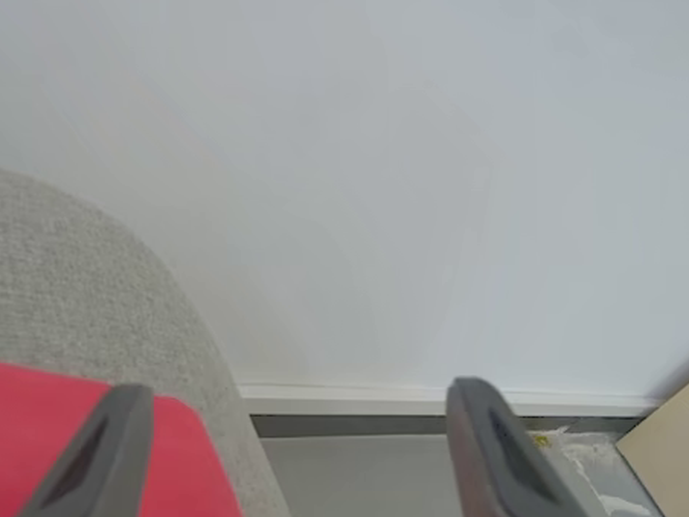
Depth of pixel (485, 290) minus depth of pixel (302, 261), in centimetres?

8.8 cm

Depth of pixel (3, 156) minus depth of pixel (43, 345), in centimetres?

14.1 cm

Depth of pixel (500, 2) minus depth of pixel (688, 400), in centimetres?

-41.4 cm

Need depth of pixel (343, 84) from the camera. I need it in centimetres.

42.3 cm

